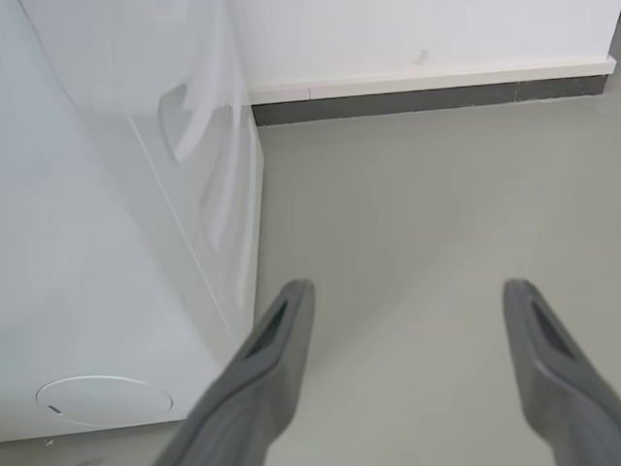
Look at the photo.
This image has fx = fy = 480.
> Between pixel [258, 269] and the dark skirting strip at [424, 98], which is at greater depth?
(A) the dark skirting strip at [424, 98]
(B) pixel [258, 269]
(A)
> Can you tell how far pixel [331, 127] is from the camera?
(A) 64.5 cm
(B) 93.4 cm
(B)
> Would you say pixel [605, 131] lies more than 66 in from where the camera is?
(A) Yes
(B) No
(B)
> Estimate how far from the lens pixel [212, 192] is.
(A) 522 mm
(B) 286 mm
(A)
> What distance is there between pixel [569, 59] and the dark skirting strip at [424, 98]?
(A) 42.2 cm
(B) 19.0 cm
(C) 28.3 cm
(C)
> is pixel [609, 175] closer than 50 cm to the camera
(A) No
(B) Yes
(A)
